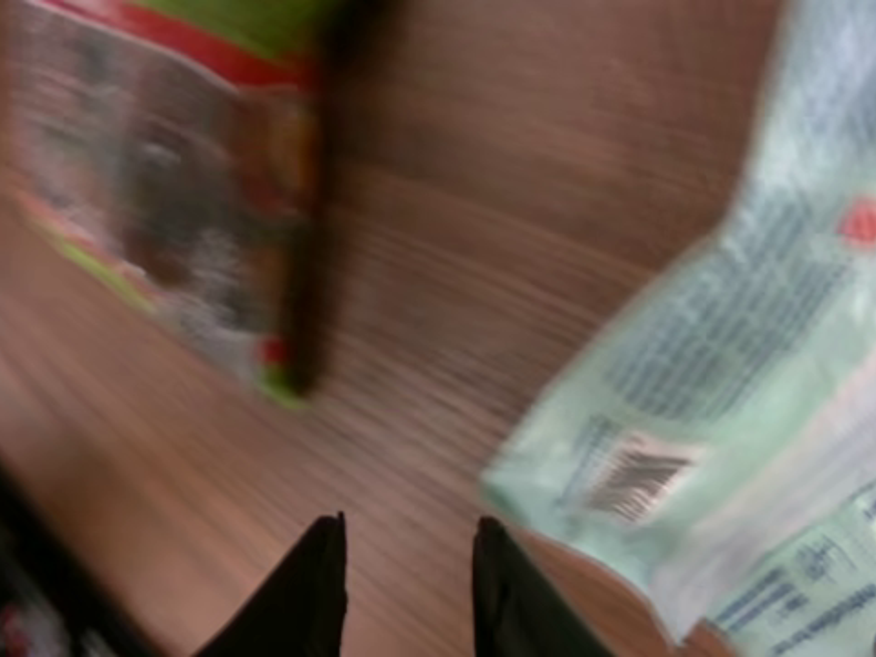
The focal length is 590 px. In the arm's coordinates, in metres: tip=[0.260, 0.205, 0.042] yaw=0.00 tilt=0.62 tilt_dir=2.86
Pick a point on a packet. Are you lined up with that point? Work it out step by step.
Packet: at (782, 375)
Spot straight below the gripper: (539, 429)
Offset right in the picture ≈ 0.045 m
Offset up in the picture ≈ 0.023 m
Picture right, in the arm's axes = (cos(yaw), sin(yaw)) = (cos(0.00), sin(0.00)) = (1.000, 0.000)
Picture up, in the arm's axes = (-sin(yaw), cos(yaw)) = (0.000, 1.000)
Move = offset right × picture right + offset up × picture up = 0.045 × (1.000, 0.000) + 0.023 × (0.000, 1.000) = (0.045, 0.023) m
Target = tip + move = (0.260, 0.205) + (0.045, 0.023) = (0.305, 0.228) m
Distance to move = √(0.045² + 0.023²) = 0.051 m
Lined up (within 0.02 m)? 0.051 ≥ 0.02, so no
